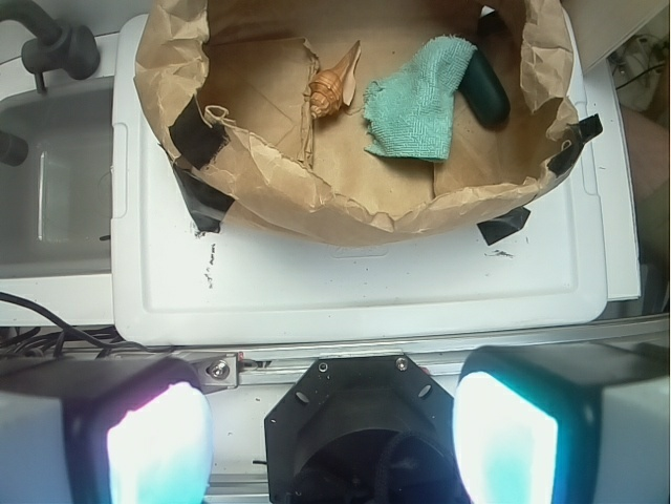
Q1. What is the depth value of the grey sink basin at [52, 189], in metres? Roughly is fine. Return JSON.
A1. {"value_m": 0.36}

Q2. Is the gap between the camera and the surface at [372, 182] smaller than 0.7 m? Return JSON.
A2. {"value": true}

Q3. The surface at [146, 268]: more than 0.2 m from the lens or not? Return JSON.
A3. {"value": true}

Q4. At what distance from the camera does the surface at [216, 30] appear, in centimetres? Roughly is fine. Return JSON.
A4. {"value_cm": 28}

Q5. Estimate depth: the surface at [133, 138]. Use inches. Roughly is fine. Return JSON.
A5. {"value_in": 11}

